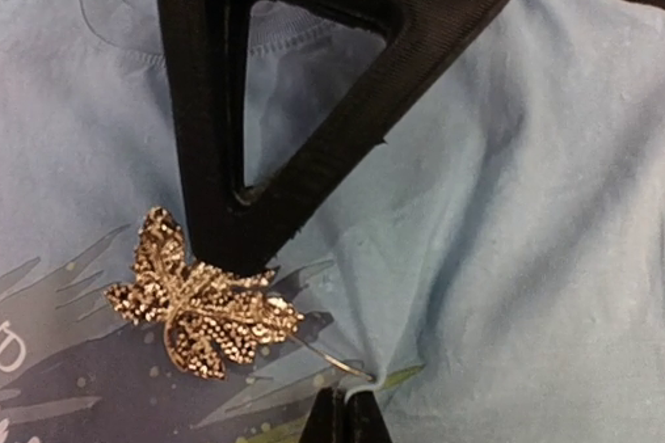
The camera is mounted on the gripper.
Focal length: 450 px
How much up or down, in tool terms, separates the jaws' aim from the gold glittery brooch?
1.7 cm up
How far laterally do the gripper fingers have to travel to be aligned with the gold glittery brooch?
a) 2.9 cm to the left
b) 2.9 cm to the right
a
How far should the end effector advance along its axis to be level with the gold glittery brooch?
1.2 cm
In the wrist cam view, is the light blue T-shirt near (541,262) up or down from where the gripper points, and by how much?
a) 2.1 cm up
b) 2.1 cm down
a
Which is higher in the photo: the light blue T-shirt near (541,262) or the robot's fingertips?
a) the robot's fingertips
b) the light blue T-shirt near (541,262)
b
